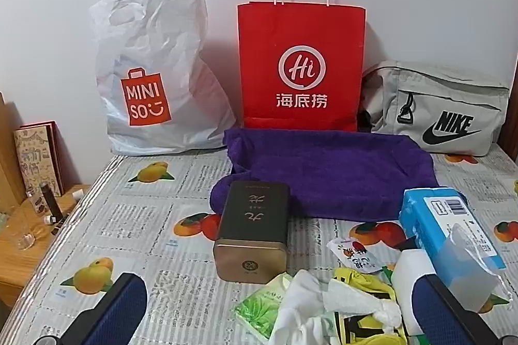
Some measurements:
> Which way should the Miniso plastic bag at (154,75) be pushed to move it toward the middle of the photo, left or right?
right
> Scanning this image left to right, as in English, would you reach the grey Nike bag at (441,111) before or after the centre?
after
